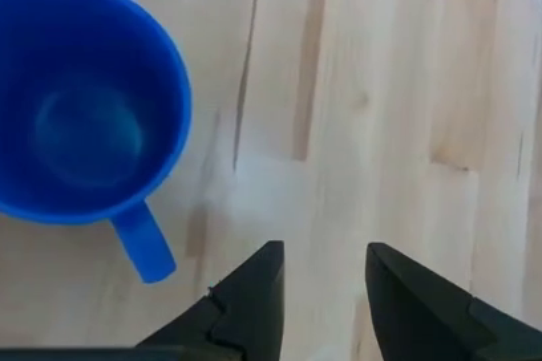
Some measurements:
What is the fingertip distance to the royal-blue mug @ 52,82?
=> ~7.2 inches
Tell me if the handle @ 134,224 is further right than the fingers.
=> no
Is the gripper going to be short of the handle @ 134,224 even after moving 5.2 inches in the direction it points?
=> no
